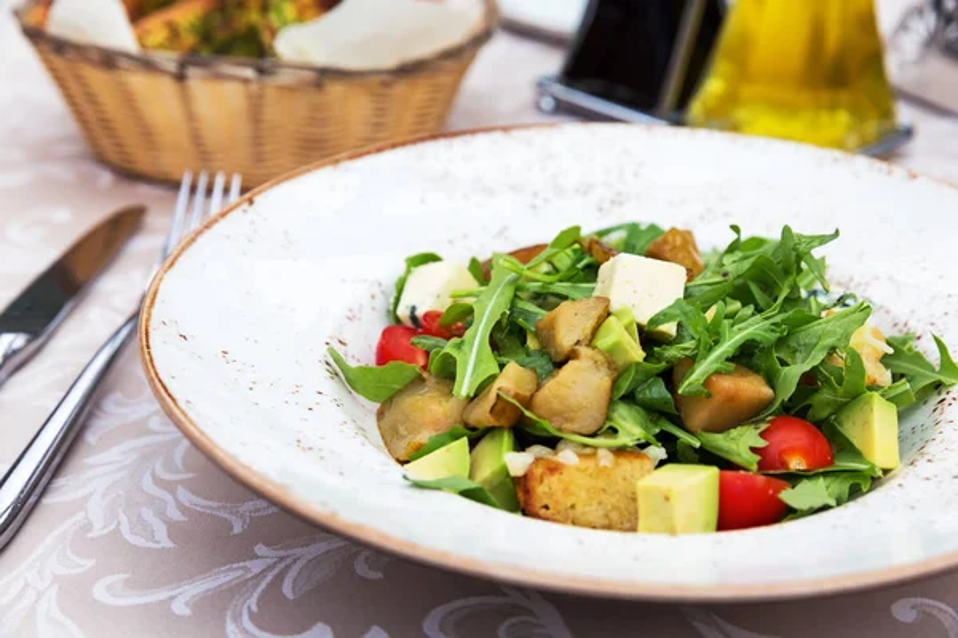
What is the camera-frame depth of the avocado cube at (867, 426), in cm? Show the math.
Edges: (876, 392), (877, 467)
Actual size across the line of sight ≈ 2.3 cm
Size in the image = √((877 − 876)² + (467 − 392)²) = 75 px
Focal length ≈ 2080 px
Depth = focal length × actual size / size in the image = 2080 × 2.3 / 75 = 63.8 cm
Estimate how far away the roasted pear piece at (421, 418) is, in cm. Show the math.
Edges: (389, 454), (466, 400)
Actual size across the line of sight ≈ 2.8 cm
Size in the image = √((466 − 389)² + (454 − 400)²) = 94 px
Depth = focal length × actual size / size in the image = 2080 × 2.8 / 94 = 62.0 cm
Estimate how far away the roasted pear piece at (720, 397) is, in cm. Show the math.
Edges: (674, 396), (774, 396)
Actual size across the line of sight ≈ 3.0 cm
Size in the image = 774 − 674 = 100 px
Depth = focal length × actual size / size in the image = 2080 × 3.0 / 100 = 62.4 cm
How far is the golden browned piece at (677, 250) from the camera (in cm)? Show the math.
Edges: (653, 240), (703, 268)
Actual size across the line of sight ≈ 1.9 cm
Size in the image = √((703 − 653)² + (268 − 240)²) = 57 px
Depth = focal length × actual size / size in the image = 2080 × 1.9 / 57 = 69.3 cm
